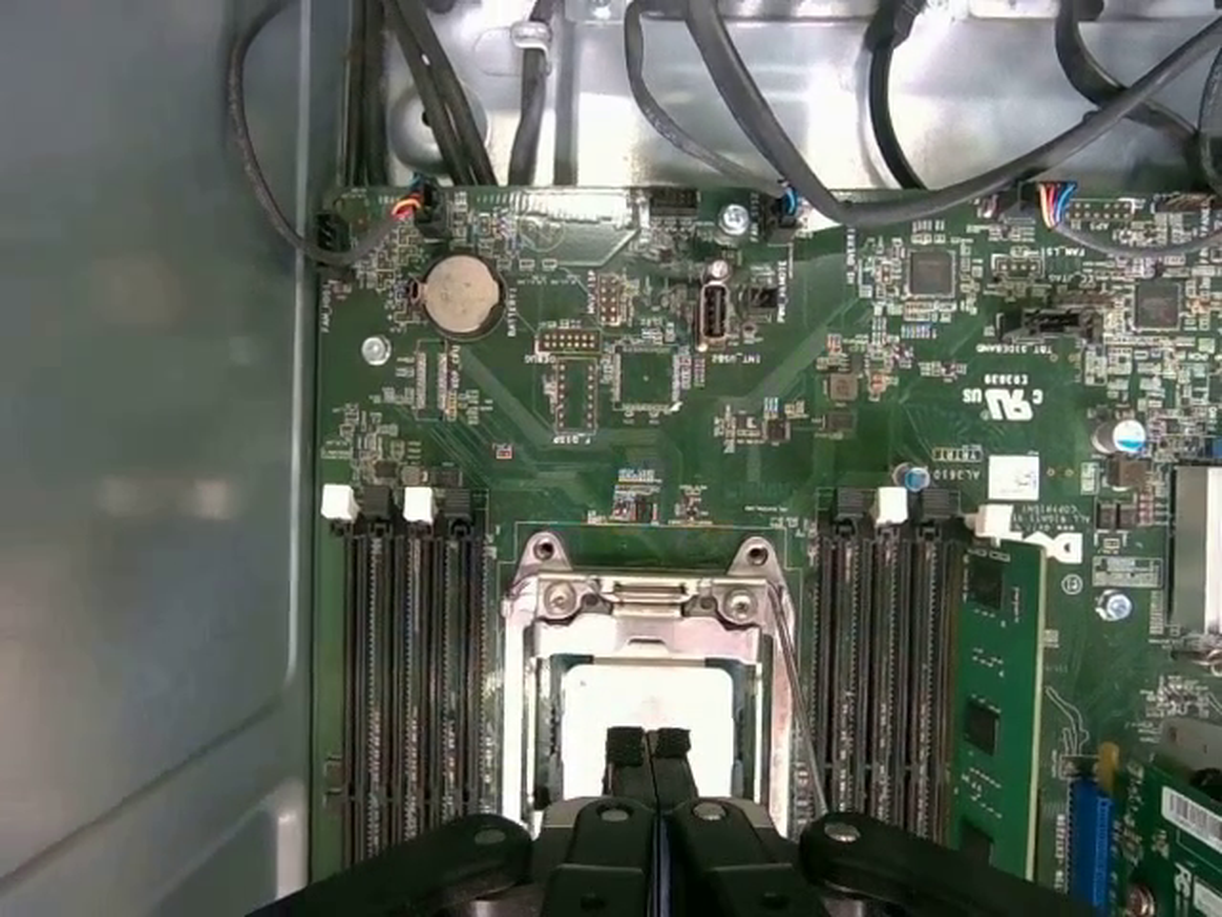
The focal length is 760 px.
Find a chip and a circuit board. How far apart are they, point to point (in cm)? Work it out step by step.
Chip: at (1156, 297), depth ≈ 19.3 cm
Circuit board: at (676, 383), depth ≈ 19.9 cm
Difference across the image ≈ 12.5 cm
Depth difference = 19.9 - 19.3 = 0.6 cm
Total distance = √(difference across the image² + depth difference²) = √(12.5² + 0.6²) = 12.5 cm
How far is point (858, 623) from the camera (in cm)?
19.5
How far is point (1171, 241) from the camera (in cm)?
19.4
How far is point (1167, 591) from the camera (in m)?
0.195
